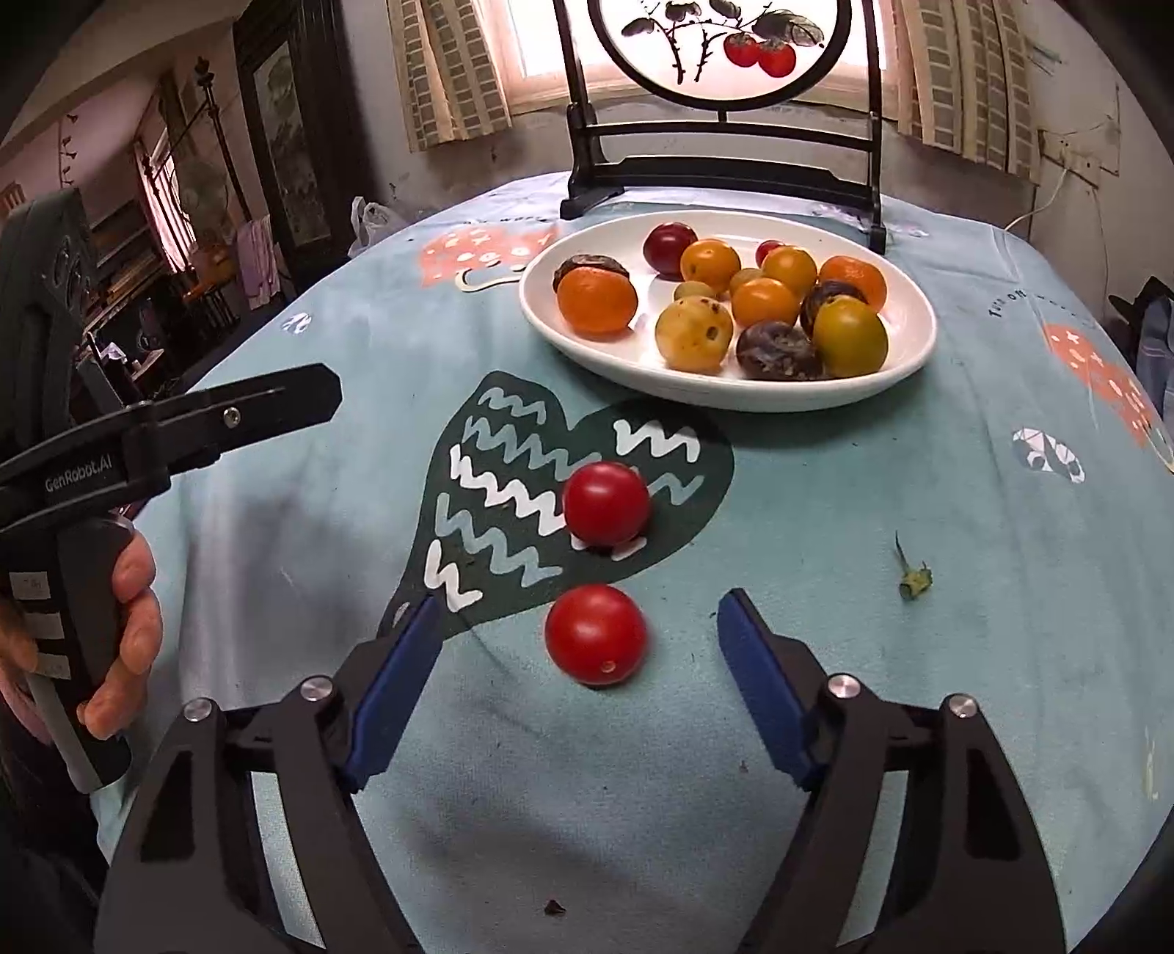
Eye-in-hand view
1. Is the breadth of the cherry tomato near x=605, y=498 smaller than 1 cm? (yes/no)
no
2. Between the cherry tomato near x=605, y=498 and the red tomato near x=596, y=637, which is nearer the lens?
the red tomato
